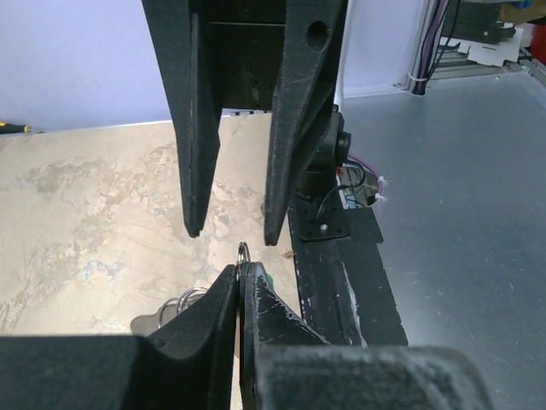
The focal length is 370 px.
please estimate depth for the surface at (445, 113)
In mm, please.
roughly 706 mm
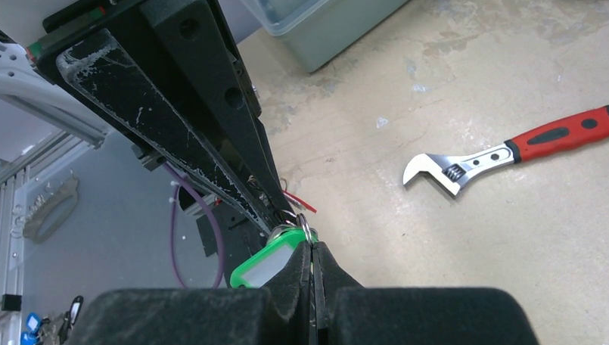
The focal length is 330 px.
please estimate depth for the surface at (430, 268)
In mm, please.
roughly 354 mm
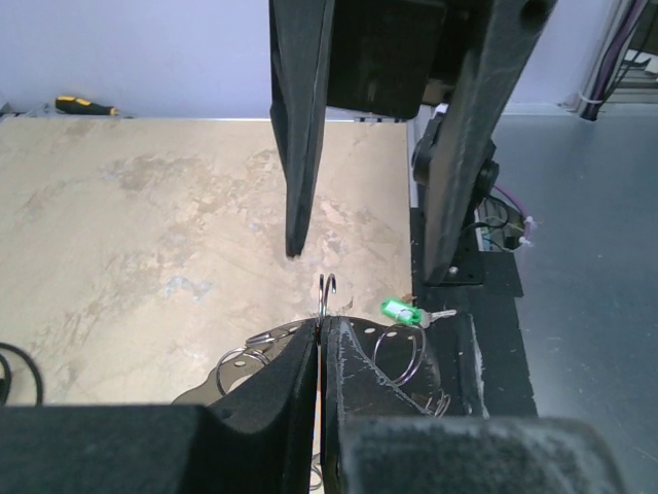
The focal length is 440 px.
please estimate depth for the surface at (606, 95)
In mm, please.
roughly 683 mm
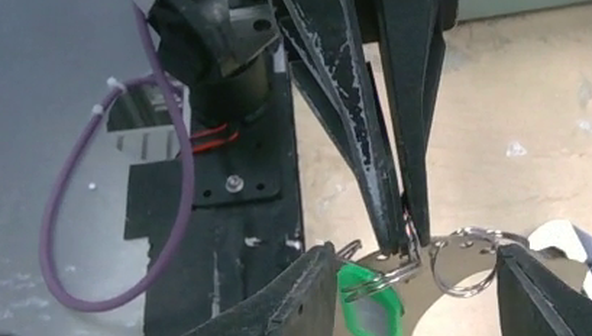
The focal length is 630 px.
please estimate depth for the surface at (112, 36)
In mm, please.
roughly 618 mm
